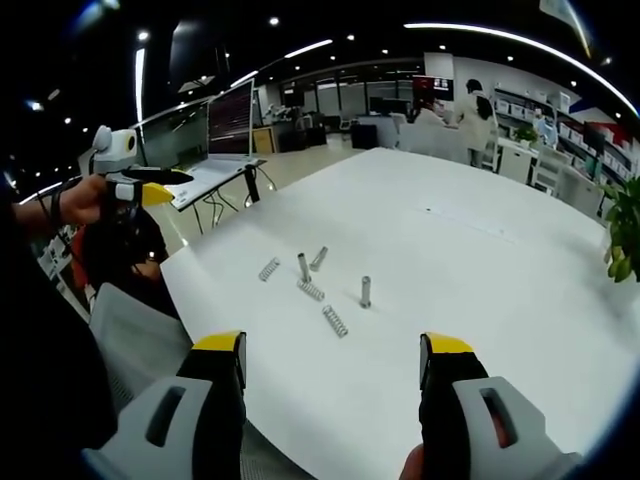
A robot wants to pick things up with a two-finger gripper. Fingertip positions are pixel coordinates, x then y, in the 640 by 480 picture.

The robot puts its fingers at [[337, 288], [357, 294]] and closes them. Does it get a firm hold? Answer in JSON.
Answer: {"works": false, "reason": "finger_hits_object"}

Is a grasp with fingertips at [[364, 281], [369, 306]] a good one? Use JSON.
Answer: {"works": true}

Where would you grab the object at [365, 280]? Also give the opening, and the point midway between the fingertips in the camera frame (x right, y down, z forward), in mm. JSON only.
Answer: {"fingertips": [[354, 292], [377, 294]], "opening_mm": 33, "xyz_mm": [55, 71, 298]}

